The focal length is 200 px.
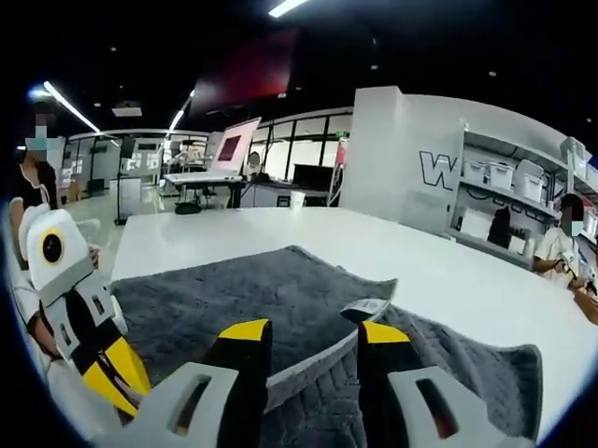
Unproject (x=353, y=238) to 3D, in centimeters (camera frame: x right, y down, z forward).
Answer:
(13.0, 1.3, 58.5)

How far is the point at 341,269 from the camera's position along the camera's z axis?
0.352 m

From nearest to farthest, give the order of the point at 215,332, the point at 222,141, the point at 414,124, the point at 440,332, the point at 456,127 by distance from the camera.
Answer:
the point at 215,332, the point at 440,332, the point at 222,141, the point at 456,127, the point at 414,124

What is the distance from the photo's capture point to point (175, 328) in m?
0.139

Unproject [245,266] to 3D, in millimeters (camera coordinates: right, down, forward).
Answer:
(-100, 50, 289)

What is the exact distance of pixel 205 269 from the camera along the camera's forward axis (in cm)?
25.6

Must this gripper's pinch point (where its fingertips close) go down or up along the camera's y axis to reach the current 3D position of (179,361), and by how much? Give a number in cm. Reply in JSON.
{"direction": "down", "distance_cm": 4.8}

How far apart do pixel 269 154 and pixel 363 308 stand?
5455mm

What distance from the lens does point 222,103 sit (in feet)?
2.005

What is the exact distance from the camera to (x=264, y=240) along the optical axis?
450mm

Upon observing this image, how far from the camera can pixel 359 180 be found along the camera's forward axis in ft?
8.869

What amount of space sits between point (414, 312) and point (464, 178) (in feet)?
6.543

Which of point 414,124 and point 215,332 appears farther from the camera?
point 414,124

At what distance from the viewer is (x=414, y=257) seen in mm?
494

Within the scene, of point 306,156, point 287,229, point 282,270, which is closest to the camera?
point 282,270

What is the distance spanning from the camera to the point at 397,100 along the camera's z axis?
212.3 cm

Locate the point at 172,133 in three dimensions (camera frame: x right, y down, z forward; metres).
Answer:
(-4.247, -3.083, 4.358)

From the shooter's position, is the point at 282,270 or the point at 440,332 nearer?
the point at 440,332

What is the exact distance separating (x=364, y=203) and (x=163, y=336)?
2.774m

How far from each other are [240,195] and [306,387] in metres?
0.848

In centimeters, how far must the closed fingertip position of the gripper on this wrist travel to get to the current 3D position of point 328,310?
9.8

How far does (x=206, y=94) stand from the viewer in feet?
2.098

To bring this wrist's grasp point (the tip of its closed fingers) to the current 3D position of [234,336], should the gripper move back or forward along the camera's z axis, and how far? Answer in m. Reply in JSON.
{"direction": "back", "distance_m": 0.049}

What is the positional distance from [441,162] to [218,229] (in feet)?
8.938

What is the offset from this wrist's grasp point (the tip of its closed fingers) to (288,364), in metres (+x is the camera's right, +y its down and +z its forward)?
(-0.030, 0.055, 0.011)

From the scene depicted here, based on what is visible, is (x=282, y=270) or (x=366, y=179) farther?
(x=366, y=179)

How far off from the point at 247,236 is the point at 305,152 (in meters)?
4.186
